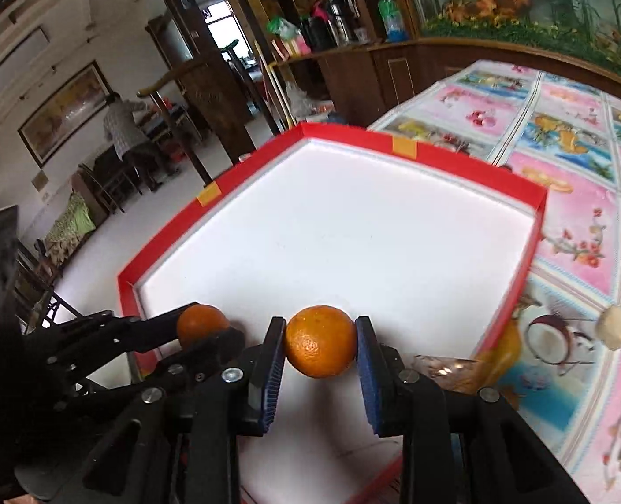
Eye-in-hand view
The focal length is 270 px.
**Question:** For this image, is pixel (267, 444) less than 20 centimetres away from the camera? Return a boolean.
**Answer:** True

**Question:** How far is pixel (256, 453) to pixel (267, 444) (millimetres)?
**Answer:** 9 millimetres

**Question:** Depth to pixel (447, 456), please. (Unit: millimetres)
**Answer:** 43 millimetres

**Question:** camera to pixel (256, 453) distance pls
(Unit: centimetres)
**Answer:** 11.4 centimetres

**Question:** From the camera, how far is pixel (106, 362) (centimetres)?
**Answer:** 11.5 centimetres

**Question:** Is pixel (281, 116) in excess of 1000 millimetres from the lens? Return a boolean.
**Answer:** True

